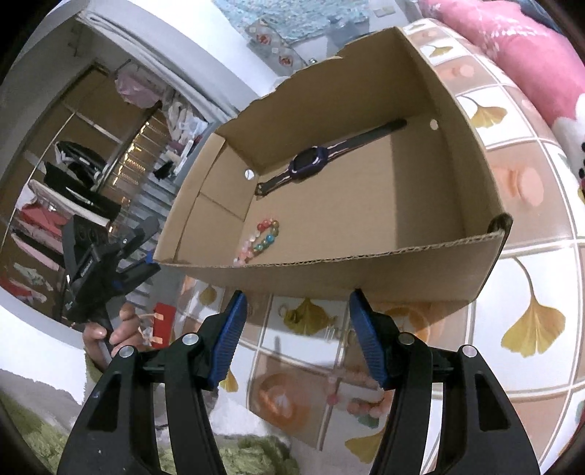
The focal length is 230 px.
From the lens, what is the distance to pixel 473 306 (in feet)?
0.353

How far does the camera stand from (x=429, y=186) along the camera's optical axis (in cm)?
16.5

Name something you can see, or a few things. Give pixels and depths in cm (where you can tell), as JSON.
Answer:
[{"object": "dark watch", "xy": [310, 163], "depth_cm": 26.7}, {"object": "desk", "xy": [529, 256]}, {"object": "pale pink bead bracelet", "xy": [359, 400]}, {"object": "coloured bead bracelet", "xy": [264, 235]}]

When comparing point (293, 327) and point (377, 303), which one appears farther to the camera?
point (293, 327)

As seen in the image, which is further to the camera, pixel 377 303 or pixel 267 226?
pixel 267 226

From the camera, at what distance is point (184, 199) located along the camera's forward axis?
0.905ft

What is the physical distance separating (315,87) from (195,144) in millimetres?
1553

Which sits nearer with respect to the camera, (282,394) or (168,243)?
(282,394)

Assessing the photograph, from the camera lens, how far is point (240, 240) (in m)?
0.326

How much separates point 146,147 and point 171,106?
70.0cm

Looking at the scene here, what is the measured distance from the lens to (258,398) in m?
0.178

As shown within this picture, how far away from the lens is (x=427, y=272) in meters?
0.088

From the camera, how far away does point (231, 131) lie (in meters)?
0.300

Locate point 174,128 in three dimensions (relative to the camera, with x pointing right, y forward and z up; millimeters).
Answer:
(-1147, 1702, 1060)

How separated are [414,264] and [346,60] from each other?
0.684 feet

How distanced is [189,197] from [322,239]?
0.622ft

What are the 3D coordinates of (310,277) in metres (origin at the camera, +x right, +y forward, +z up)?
(0.008, 0.131, -0.021)

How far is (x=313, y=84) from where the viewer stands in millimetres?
205
